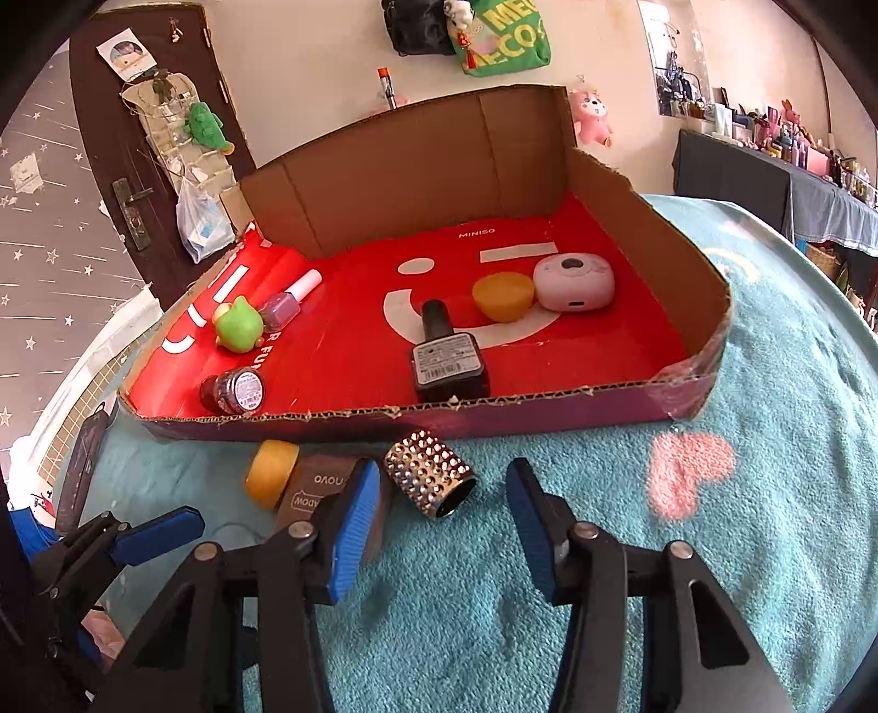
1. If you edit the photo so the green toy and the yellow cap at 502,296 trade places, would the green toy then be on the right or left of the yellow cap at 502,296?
right
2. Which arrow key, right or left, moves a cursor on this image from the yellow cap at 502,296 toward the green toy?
left
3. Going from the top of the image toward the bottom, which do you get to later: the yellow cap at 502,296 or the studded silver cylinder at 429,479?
the studded silver cylinder
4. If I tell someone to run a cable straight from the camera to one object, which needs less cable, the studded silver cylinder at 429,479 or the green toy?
the studded silver cylinder
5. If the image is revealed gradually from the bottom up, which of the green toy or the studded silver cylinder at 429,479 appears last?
the green toy
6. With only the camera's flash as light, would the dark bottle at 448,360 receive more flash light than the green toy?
yes
